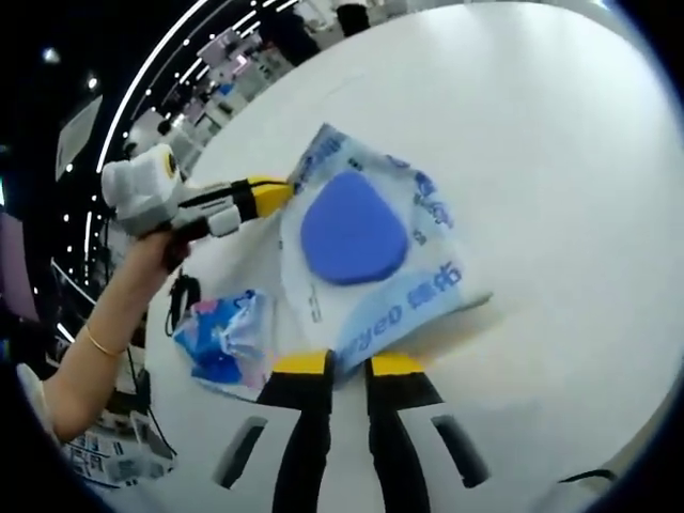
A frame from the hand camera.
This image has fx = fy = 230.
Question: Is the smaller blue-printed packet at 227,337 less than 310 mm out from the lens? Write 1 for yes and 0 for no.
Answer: 1

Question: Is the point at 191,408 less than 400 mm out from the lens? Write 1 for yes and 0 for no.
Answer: 1

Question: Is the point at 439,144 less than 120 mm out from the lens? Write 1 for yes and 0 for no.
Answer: 0

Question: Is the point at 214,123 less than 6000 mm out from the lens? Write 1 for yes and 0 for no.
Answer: 1

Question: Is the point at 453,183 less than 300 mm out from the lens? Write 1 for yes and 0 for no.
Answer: 1

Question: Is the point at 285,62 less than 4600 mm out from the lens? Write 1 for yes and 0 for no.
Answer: 1

